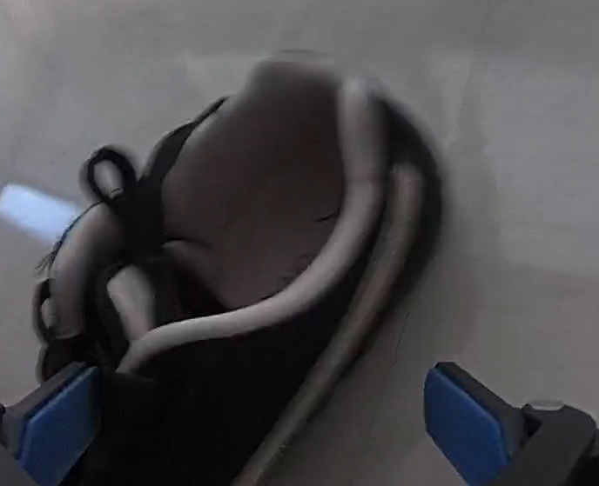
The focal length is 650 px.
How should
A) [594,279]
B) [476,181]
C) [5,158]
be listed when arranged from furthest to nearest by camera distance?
[5,158] → [476,181] → [594,279]

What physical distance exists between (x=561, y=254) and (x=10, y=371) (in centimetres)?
25.6

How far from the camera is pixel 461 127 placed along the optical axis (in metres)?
0.245

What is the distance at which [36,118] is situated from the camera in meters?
0.374

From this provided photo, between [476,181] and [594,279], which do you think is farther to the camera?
[476,181]

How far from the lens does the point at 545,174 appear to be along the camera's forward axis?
22.3cm

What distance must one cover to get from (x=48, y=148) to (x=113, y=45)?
7.5cm

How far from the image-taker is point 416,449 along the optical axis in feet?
0.671

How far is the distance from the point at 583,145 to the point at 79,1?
0.349 metres

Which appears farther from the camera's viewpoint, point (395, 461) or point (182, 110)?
point (182, 110)

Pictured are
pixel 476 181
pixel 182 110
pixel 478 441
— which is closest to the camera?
pixel 478 441

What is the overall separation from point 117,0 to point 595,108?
0.305 meters

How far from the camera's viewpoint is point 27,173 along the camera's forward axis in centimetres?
35.4

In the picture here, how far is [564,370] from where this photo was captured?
0.637 feet

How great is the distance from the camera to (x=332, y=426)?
220 mm

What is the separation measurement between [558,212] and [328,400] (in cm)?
10.5

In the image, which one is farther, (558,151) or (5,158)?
(5,158)

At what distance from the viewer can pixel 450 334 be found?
0.215 meters

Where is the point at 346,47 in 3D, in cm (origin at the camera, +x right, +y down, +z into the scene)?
(2.2, -8.9, 28.7)

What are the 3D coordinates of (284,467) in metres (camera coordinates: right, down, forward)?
(-0.005, 0.080, 0.220)

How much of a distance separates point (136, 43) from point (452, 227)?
22.7cm

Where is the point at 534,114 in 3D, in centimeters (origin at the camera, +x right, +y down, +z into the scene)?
(9.1, -4.9, 23.4)

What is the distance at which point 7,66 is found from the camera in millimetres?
421
